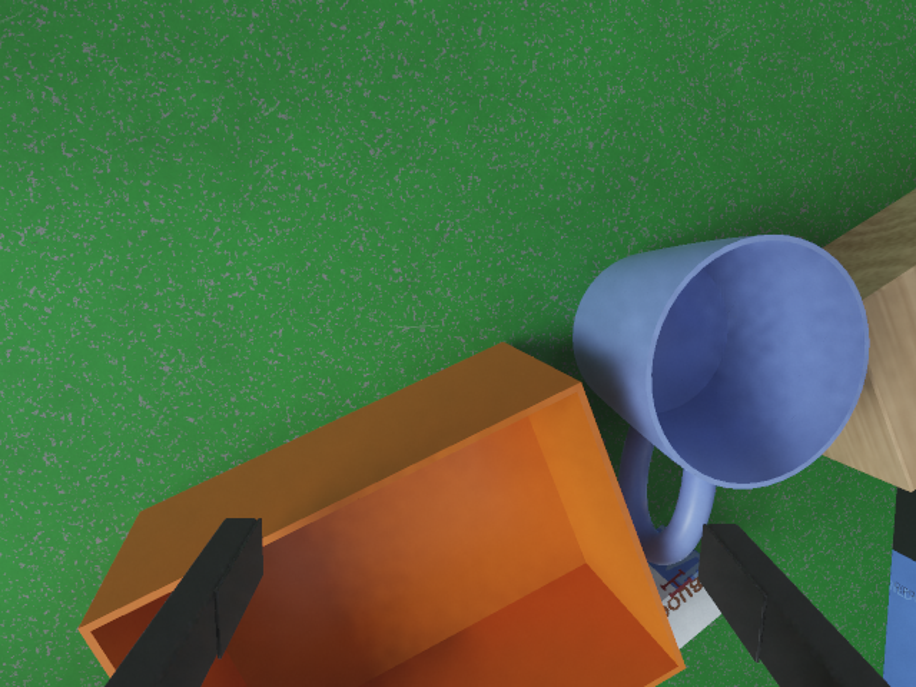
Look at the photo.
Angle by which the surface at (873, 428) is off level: 90 degrees
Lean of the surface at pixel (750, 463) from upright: 5 degrees
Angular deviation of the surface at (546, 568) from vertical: 90 degrees
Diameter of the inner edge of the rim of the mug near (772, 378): 6.9 centimetres
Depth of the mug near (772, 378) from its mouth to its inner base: 5.5 centimetres
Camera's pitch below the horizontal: 73 degrees
